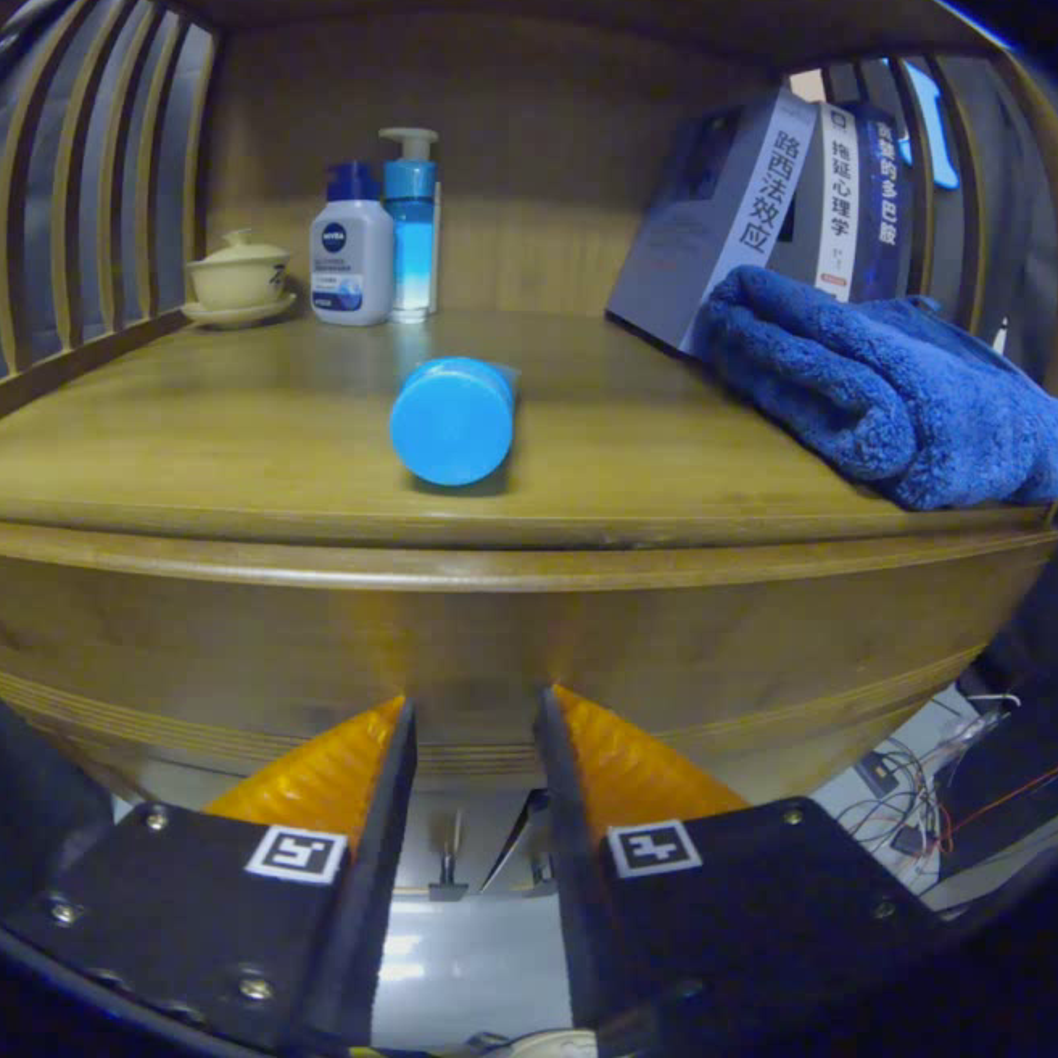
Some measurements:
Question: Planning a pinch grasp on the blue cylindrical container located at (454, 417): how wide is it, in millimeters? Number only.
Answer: 30

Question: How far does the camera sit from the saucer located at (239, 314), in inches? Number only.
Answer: 12.6

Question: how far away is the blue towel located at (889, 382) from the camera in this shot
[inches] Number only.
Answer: 5.3

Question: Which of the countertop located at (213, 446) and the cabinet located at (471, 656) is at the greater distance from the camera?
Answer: countertop

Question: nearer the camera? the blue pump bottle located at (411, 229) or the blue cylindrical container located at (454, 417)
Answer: blue cylindrical container

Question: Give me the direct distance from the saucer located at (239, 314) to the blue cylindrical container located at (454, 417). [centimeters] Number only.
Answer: 28.5

